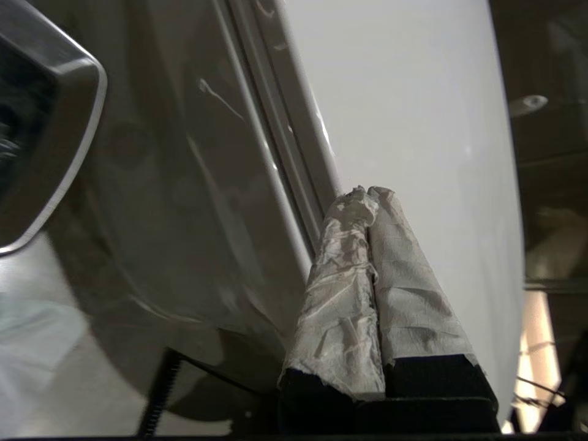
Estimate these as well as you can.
For my depth test, please say which of the spot at pixel (x=98, y=78) and the spot at pixel (x=171, y=359) is the farther object. Answer: spot at pixel (x=171, y=359)
Please compute the straight-line distance between the spot at pixel (x=37, y=405) and the spot at pixel (x=422, y=132). (in inches) Number only. Answer: 21.9
Range to the spot at pixel (x=3, y=310) (inches)? Number only. Answer: 20.0
What is the distance between the camera and the spot at pixel (x=10, y=230) (inches)? Number only. Answer: 10.9
Is the spot at pixel (x=422, y=132) further back in the scene than the spot at pixel (x=37, y=405)? True or false? Answer: false
Roughly how far is the spot at pixel (x=10, y=230) from the spot at pixel (x=147, y=362) in the actual scene (inches)? Number only. Answer: 15.5
Depth reading at the spot at pixel (x=147, y=362) (inches)? Number only. Answer: 24.0
Distance from the spot at pixel (x=171, y=359) to the spot at pixel (x=98, y=78) (inches)? Number only. Answer: 18.3
